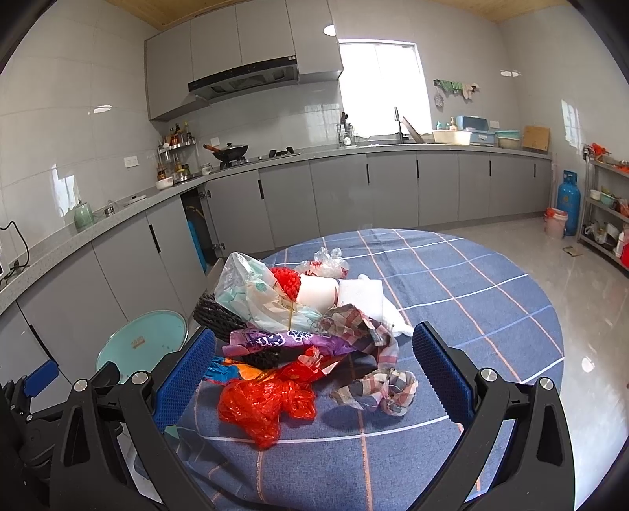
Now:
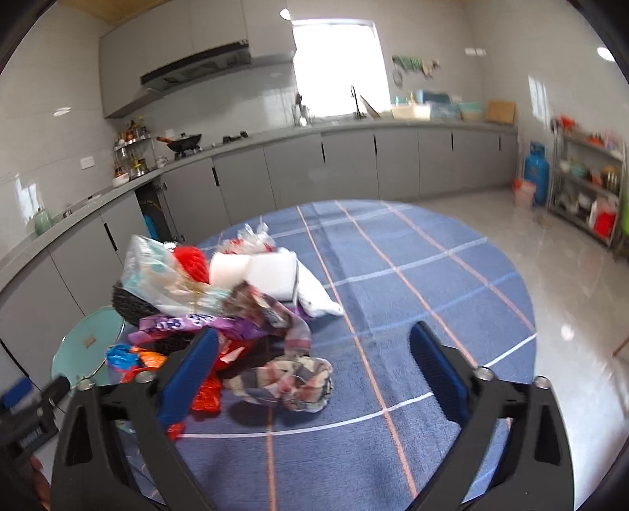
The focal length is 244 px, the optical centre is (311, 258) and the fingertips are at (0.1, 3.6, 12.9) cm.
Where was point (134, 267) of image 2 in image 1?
[231, 283]
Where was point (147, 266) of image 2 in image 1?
[252, 285]
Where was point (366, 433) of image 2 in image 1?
[442, 431]
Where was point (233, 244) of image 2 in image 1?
[313, 266]
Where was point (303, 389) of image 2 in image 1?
[399, 396]
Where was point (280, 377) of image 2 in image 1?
[379, 387]
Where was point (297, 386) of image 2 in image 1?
[390, 394]
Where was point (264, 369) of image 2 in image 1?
[367, 381]
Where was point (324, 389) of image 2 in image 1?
[413, 396]
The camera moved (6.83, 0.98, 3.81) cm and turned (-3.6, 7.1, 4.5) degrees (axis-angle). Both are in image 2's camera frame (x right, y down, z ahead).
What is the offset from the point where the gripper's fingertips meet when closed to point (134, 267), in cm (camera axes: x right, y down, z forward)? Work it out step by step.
Match in image 1: (231, 283)
Lens distortion: too large to triangulate
Depth by eye ≈ 19.9 cm
Right of the camera ≈ -17.9 cm
Down from the camera ≈ 0.9 cm
Offset = (right, down, depth) - fingertips = (-17.9, 0.9, 19.9) - (0.1, 3.6, 12.9) = (-18.0, -2.7, 7.0) cm
Would closing now pinch that exact spot? no
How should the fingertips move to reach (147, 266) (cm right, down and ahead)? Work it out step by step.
Match in image 1: (252, 285)
Lens distortion: too large to triangulate
Depth by eye ≈ 19.7 cm
Right of the camera ≈ -15.9 cm
Down from the camera ≈ 0.8 cm
Offset = (right, down, depth) - fingertips = (-15.9, 0.8, 19.7) - (0.1, 3.6, 12.9) = (-16.0, -2.8, 6.8) cm
Would closing now pinch that exact spot? no
